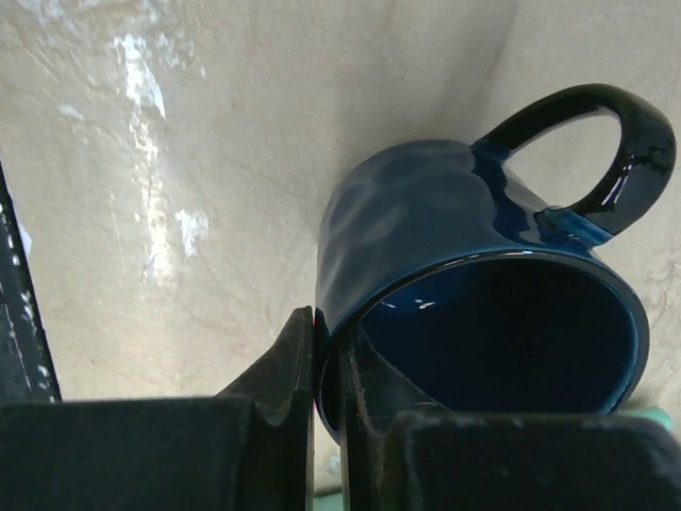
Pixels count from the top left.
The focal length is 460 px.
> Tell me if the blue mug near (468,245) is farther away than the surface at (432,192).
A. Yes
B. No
B
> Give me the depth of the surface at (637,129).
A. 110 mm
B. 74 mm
A
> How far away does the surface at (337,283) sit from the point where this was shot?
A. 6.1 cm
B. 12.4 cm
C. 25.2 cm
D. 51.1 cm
B
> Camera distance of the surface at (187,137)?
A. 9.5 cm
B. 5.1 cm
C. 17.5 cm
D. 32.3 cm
C
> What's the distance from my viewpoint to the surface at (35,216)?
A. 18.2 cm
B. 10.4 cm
A
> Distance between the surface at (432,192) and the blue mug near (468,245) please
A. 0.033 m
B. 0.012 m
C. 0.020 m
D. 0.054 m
A
